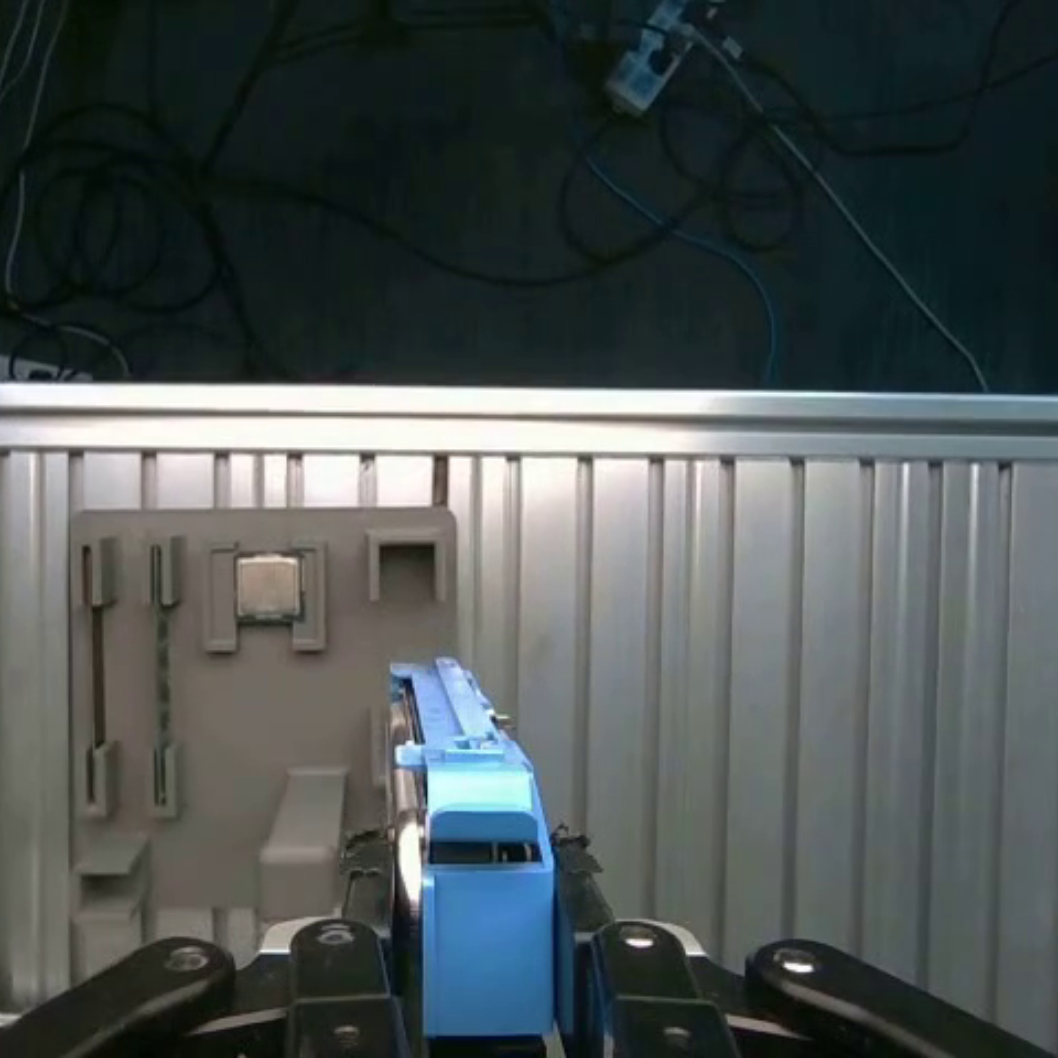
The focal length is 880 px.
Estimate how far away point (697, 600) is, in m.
0.481
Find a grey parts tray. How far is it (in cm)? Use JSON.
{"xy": [201, 748], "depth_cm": 46.8}
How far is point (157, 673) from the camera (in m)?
0.452
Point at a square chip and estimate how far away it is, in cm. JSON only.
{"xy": [270, 589], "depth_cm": 45.5}
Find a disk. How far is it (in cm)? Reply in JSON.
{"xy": [441, 717], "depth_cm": 18.6}
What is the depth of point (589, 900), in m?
0.128
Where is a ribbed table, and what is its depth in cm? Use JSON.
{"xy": [807, 662], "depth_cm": 48.3}
